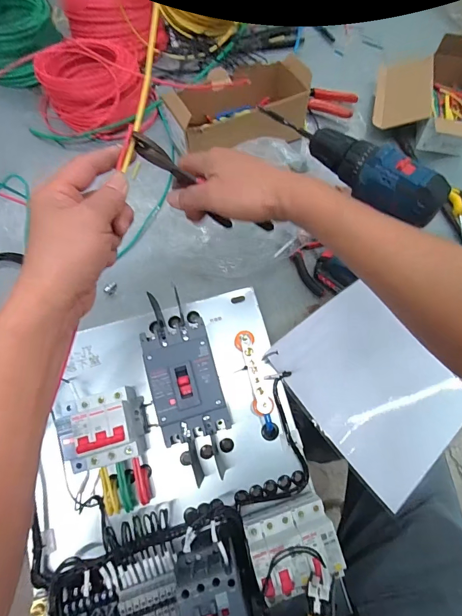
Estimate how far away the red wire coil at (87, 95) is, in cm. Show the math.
Edges: (34, 72), (142, 72)
True size ≈ 20.4 cm
Apparent size = 142 − 34 = 108 px
Focal length ≈ 360 px
Distance from the camera = focal length × true size ÷ apparent size = 360 × 20.4 ÷ 108 = 68.0 cm
